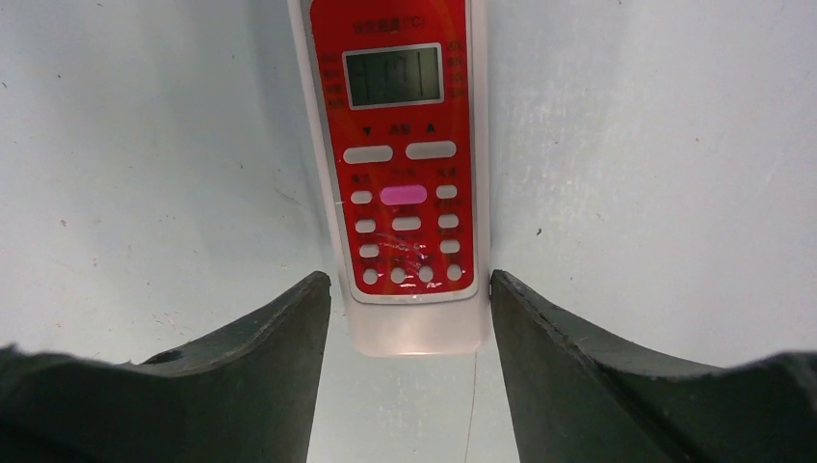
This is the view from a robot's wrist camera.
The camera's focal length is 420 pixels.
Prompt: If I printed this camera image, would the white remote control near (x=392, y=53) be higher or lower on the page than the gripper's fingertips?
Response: higher

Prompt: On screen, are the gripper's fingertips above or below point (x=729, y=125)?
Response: below

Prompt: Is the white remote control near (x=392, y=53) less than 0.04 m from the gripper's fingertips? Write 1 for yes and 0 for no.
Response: 0

